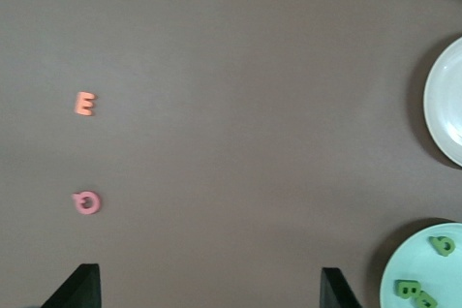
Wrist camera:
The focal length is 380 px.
What side-to-side motion aligns the claw with the orange letter located at <83, 106> (cm)?
left 20.2
From the tips of the fingers, how far forward along the approach axis is the orange letter located at <83, 106> (cm)? Number only.
36.9
Homework: in the wrist camera image, how far above or below the gripper axis is the orange letter located at <83, 106> (cm)?
up 8.3
